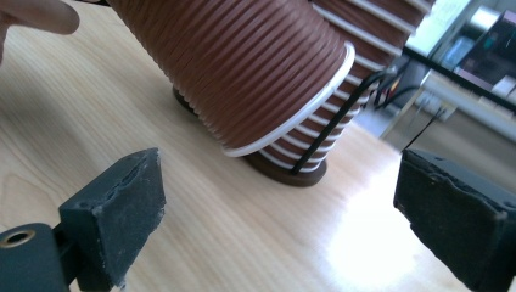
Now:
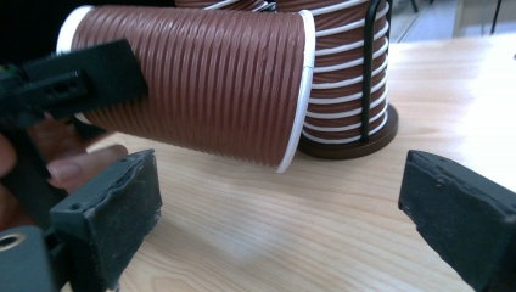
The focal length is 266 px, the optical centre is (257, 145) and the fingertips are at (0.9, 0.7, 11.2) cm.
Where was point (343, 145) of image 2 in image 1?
[275, 166]
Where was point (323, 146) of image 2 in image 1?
[259, 156]
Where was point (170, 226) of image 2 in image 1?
[67, 135]
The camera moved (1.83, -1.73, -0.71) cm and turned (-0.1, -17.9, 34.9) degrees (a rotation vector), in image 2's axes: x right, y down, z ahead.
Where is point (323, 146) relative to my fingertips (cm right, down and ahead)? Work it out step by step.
Match in image 1: (259, 156)
Lens distortion: small
With the camera's turn undone = (259, 156) rotated by (0.1, 17.9, -34.9) degrees = (346, 127)
Parallax in x = 346 - 323 = 23 px
Pixels from centre = 346 - 257 = 89 px
Depth = (focal length * move right - pixels from centre * move ahead) / parallax = (266 * 1.83 - 89 * (-0.71)) / 23 = (486.78 - (-63.19)) / 23 = 549.97 / 23 = 23.9 cm
Right of the camera = (x - centre x) * depth / focal length = (323 - 257) * 23.9 / 266 = 5.9 cm
Down from the camera = (y - centre y) * depth / focal length = (146 - 145) * 23.9 / 266 = 0.1 cm
Offset = (right, down, depth) - fingertips = (5.9, 0.1, 23.9) - (0.9, 0.7, 11.2) = (5.0, -0.6, 12.7) cm
Between the fingers? no
